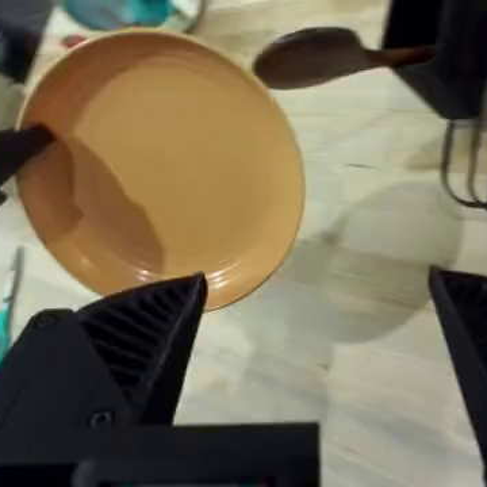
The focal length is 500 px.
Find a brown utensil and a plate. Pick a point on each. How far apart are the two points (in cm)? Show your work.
Brown utensil: pixel (319, 54), depth ≈ 31.6 cm
Plate: pixel (163, 187), depth ≈ 32.6 cm
Gap across the image ≈ 13.3 cm
Depth gap = 32.6 - 31.6 = 1.0 cm
Straight-line distance = √(gap across the image² + depth gap²) = √(13.3² + 1.0²) = 13.3 cm
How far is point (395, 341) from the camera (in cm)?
45.9
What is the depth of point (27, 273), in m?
0.806
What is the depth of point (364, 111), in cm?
54.8
